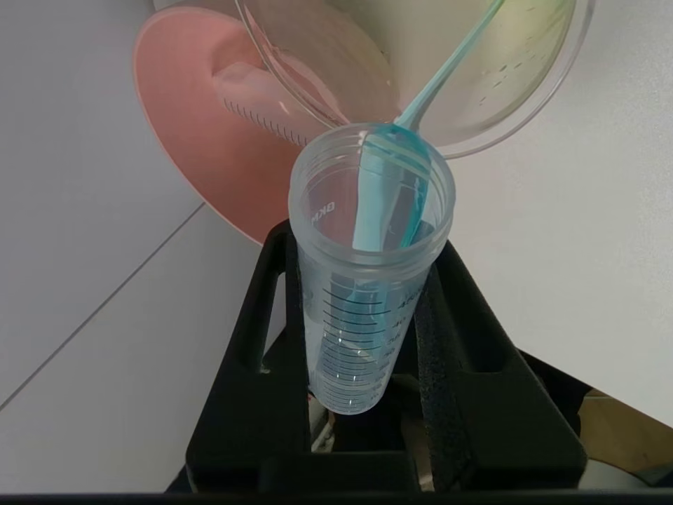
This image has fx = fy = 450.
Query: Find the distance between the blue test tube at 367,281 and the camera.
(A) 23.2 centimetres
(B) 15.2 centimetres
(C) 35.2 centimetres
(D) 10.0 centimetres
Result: (D) 10.0 centimetres
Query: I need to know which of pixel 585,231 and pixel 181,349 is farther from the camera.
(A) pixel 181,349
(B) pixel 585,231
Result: (A) pixel 181,349
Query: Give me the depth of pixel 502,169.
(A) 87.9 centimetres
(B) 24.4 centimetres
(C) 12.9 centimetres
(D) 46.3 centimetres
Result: (B) 24.4 centimetres
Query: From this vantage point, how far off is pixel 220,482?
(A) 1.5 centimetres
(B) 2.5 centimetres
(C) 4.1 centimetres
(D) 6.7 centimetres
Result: (D) 6.7 centimetres
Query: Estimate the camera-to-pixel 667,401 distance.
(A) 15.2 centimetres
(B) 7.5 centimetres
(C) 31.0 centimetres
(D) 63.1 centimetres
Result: (C) 31.0 centimetres
